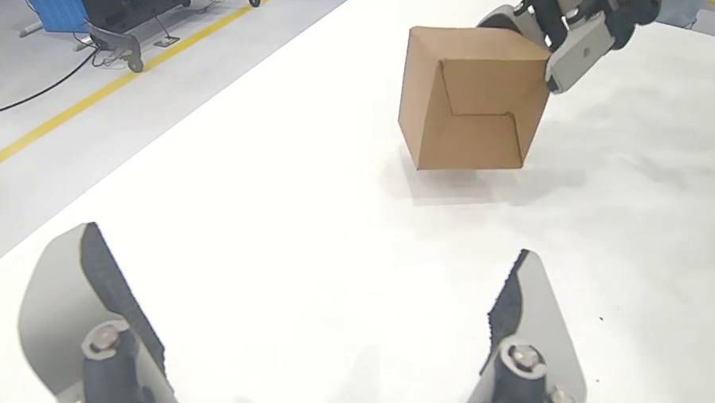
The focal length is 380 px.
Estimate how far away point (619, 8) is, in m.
0.224
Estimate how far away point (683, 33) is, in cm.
51.3
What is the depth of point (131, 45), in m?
1.847
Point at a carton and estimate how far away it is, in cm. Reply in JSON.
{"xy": [472, 104], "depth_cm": 25.7}
